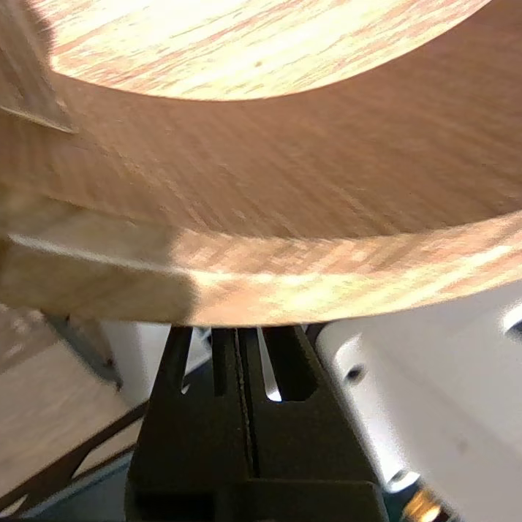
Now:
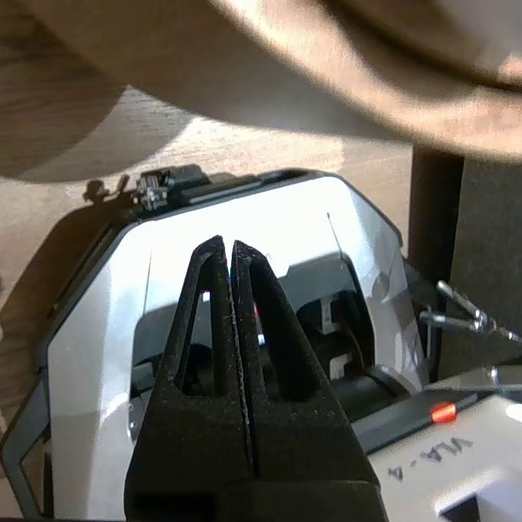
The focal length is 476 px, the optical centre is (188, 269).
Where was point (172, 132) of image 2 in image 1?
out of view
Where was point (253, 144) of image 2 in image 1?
out of view
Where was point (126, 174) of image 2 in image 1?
out of view
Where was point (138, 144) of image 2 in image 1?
out of view
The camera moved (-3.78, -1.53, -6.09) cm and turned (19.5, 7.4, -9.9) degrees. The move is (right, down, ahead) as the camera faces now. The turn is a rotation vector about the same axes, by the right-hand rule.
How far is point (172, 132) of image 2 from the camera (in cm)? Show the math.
In image 1: out of view, so can't triangulate
Depth ≈ 73.3 cm
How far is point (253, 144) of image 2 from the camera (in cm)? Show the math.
In image 1: out of view, so can't triangulate
Depth ≈ 78.8 cm
